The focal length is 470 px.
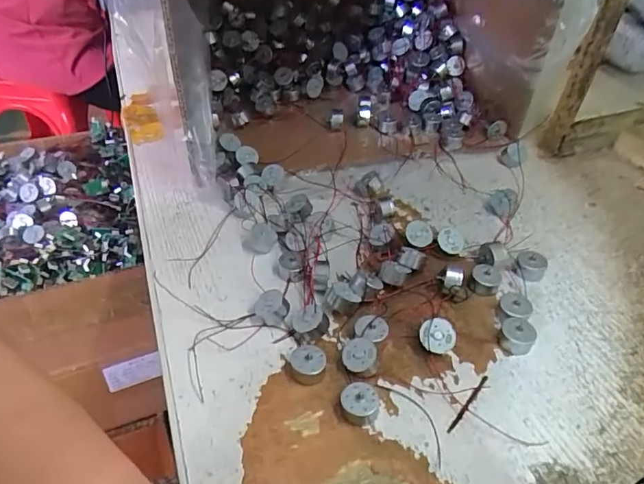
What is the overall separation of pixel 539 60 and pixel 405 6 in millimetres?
217

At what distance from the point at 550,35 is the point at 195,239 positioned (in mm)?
387

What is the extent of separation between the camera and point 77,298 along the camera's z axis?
0.509 m

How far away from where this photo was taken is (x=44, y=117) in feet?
4.355

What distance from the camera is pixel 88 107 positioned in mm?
1260

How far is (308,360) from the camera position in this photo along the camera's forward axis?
0.310 m

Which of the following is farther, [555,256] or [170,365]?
[555,256]

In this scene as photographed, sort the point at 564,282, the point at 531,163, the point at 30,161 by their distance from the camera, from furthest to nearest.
the point at 30,161
the point at 531,163
the point at 564,282

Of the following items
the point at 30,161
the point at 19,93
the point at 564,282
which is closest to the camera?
the point at 564,282

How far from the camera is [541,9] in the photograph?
454 millimetres

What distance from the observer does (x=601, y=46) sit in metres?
0.471

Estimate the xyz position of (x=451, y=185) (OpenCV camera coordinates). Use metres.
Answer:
(0.131, -0.057, 0.483)

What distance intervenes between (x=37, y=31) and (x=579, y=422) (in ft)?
4.577

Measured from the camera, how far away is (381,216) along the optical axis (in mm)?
430

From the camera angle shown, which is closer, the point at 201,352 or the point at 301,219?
the point at 201,352

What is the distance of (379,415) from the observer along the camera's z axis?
29.6 centimetres

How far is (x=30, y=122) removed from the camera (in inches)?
53.48

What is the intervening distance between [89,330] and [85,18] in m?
1.019

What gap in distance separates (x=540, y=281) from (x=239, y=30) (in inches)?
18.23

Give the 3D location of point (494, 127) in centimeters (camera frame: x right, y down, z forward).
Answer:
(19.3, -12.8, 53.6)

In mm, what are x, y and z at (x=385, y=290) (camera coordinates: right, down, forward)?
(49, 37, 366)

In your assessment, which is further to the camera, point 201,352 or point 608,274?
point 608,274

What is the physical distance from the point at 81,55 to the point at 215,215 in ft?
3.212
